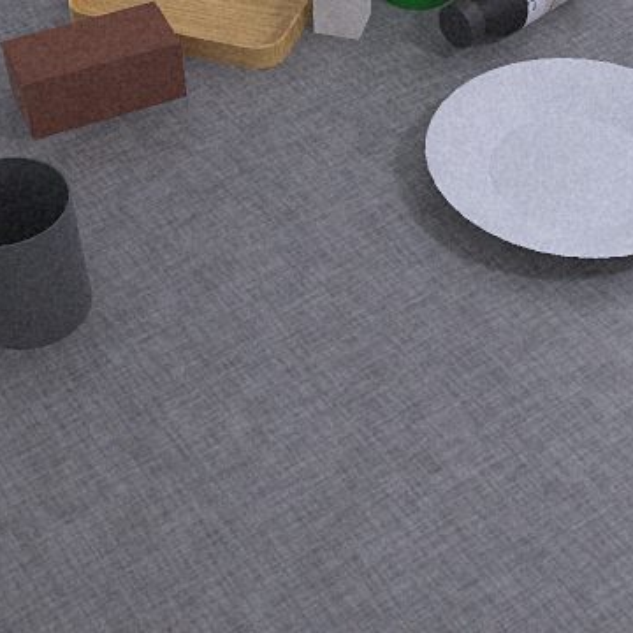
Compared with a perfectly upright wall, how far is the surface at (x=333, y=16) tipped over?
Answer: 0 degrees
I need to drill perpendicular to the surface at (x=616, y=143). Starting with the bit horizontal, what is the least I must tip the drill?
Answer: 90 degrees
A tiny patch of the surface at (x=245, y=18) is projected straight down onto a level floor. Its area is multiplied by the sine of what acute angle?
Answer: 90 degrees
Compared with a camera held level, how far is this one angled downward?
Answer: 48 degrees
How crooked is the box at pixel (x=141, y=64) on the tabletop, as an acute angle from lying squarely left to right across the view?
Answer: 24 degrees
